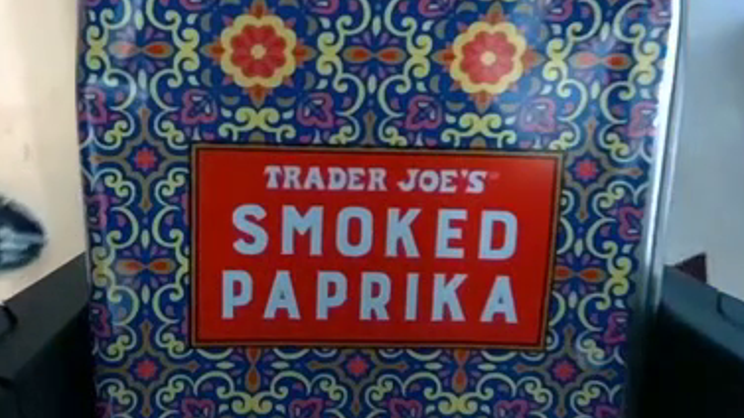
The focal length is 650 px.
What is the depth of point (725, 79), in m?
2.204
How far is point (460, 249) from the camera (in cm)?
6.7
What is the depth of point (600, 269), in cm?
6.7
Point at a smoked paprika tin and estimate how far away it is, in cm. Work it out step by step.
Location: (377, 77)
Edge pixels: (85, 197), (660, 197)
Span in pixels = 660 - 85 = 575 px
Real span ≈ 6.0 cm
Depth = focal length × real span / span in pixels = 650 × 6.0 / 575 = 6.8 cm
